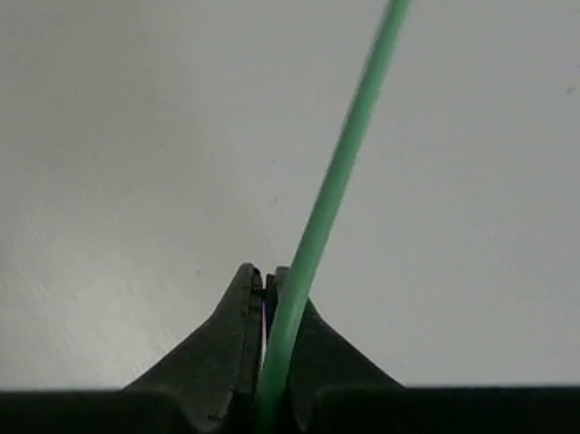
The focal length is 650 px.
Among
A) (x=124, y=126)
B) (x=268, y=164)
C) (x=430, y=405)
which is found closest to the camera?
(x=430, y=405)

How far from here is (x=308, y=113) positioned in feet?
1.333

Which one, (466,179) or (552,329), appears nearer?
(466,179)

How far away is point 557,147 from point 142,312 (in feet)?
1.157

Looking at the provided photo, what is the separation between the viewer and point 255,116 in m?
0.388

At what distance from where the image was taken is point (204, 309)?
0.371 metres

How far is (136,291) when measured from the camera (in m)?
0.352

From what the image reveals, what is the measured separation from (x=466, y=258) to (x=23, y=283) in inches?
11.66

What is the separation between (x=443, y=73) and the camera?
46.2cm

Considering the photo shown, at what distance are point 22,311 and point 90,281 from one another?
3.6 centimetres

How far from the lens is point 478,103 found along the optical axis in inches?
18.83

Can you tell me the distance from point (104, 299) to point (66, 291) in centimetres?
2.0

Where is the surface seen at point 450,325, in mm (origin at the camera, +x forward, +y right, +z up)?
(460, 110, -75)

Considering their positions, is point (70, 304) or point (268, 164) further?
point (268, 164)

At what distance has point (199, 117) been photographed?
0.371 meters

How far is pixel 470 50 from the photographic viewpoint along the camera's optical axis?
0.476 m

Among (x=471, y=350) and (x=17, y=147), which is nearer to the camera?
(x=17, y=147)

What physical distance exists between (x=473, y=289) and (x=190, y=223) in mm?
219

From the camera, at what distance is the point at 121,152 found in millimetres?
348

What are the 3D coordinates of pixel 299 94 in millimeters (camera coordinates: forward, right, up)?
(404, 5, 76)

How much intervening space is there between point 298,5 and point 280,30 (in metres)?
0.022

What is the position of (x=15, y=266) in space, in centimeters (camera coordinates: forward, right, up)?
(32.1, -13.7, -2.5)

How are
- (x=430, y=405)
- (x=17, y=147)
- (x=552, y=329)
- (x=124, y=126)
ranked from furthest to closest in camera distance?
(x=552, y=329), (x=124, y=126), (x=17, y=147), (x=430, y=405)
